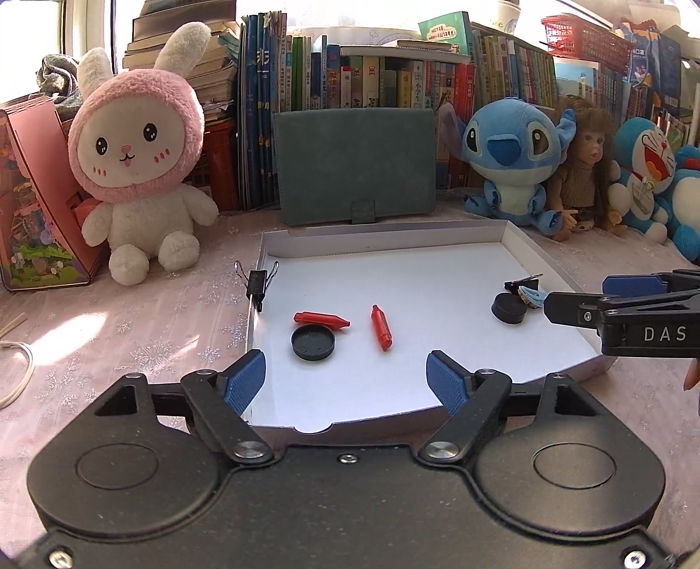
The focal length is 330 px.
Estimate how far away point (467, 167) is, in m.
0.49
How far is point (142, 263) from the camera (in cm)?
31.1
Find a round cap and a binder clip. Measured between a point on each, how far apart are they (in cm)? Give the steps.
Round cap: pixel (312, 340), depth: about 24.9 cm
Binder clip: pixel (256, 281), depth: about 26.5 cm
Difference in the image plane: about 6.6 cm
Depth difference = 26.5 - 24.9 = 1.6 cm
Straight-line distance = sqrt(difference in the image plane^2 + depth difference^2) = sqrt(6.6^2 + 1.6^2) = 6.8 cm
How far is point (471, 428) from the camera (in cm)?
6.6
